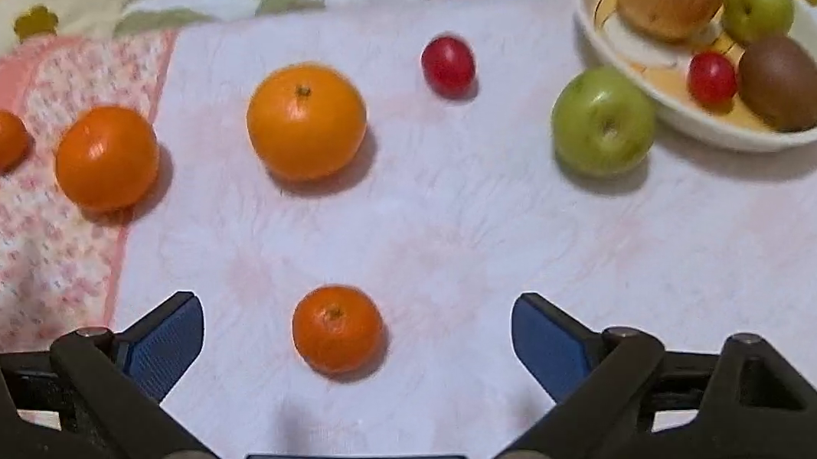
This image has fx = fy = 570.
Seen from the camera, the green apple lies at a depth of 24.9 cm.
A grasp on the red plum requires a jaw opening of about 2.9 cm.
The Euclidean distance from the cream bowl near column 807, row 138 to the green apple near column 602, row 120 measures 12.8 cm.
